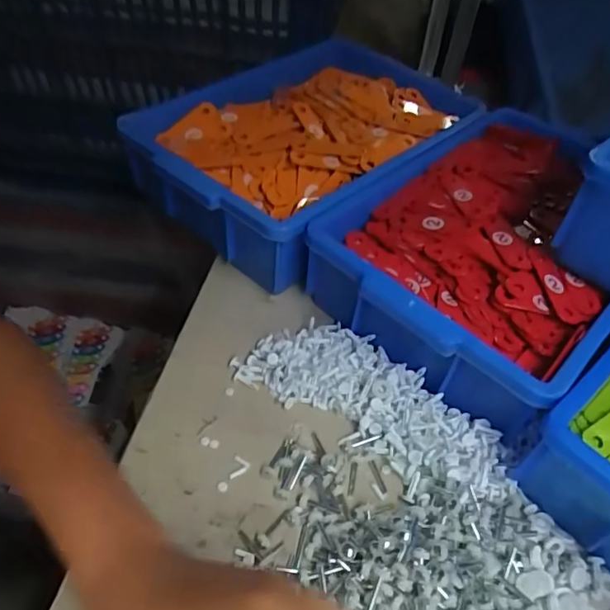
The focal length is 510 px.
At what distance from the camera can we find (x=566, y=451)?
33.0 cm

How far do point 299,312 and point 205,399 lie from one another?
127 millimetres

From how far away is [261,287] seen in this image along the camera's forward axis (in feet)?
1.717

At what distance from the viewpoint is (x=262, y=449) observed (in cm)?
40.5

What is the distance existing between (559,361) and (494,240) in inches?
5.45

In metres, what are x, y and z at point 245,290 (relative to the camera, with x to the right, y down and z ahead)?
(-0.060, -0.015, 0.512)

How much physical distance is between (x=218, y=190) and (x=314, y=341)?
160 millimetres

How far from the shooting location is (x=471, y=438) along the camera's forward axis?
1.322 feet

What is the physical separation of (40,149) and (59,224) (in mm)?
177

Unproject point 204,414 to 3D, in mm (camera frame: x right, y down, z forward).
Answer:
(-83, 91, 421)

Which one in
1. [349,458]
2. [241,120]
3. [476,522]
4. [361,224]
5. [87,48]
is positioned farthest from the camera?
[87,48]

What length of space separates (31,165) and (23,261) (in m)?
0.208

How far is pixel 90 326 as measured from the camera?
47.45 inches

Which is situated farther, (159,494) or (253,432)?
(253,432)

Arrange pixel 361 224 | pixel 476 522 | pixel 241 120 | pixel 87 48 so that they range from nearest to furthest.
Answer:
pixel 476 522 → pixel 361 224 → pixel 241 120 → pixel 87 48

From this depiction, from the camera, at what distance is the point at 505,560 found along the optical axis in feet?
1.144

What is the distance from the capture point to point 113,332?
1.191m

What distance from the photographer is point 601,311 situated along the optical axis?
0.407 meters

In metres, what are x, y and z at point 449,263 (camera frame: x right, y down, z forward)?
(0.128, -0.036, 0.455)

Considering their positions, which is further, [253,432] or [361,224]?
[361,224]

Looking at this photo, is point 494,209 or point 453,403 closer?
point 453,403

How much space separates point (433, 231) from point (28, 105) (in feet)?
3.055

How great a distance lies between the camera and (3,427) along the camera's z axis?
34.1 centimetres
